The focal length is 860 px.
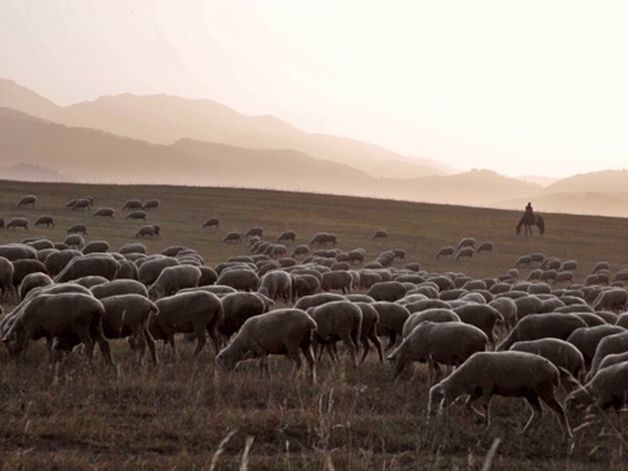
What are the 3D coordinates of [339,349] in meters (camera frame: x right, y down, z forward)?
(0.53, 2.36, 17.81)

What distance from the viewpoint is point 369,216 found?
59.9m

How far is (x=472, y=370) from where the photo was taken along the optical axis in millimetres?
11241

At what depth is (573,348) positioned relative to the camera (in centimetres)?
1268

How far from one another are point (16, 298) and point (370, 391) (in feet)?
42.2

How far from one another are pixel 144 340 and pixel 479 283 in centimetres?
1483

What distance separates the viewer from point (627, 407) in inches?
473

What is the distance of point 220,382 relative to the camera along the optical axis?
12.3 metres

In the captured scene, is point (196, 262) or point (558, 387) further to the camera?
point (196, 262)

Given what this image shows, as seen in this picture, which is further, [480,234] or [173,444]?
[480,234]

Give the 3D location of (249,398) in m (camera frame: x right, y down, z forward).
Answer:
(-0.88, 2.21, 11.69)

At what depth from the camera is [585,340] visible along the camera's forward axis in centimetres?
1464

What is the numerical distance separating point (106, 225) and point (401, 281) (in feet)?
83.5

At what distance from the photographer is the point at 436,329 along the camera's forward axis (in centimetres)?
1348

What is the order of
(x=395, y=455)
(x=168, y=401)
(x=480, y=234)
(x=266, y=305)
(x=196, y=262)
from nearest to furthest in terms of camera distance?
(x=395, y=455) → (x=168, y=401) → (x=266, y=305) → (x=196, y=262) → (x=480, y=234)

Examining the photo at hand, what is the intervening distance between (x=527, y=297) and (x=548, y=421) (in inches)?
371

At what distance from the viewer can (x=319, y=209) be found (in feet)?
199

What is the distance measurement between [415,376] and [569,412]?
3330mm

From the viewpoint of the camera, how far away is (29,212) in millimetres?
50764

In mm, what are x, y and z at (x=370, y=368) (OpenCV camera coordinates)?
(997, 2326, 15113)

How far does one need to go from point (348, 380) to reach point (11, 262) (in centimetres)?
1143

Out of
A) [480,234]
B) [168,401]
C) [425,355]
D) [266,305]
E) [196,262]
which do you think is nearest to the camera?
[168,401]
